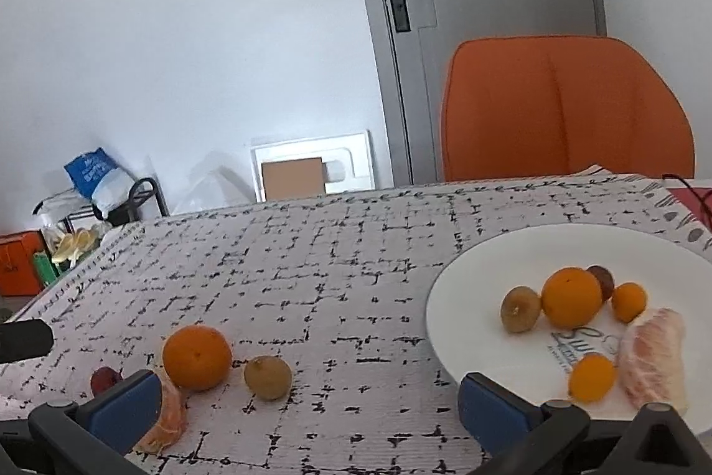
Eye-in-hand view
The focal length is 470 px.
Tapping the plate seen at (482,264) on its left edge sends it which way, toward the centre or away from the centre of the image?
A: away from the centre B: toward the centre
A
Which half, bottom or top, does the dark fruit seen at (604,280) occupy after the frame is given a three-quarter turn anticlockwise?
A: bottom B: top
A
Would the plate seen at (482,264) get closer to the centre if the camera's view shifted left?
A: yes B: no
B
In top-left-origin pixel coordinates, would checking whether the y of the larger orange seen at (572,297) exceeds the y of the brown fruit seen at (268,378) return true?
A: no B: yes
A
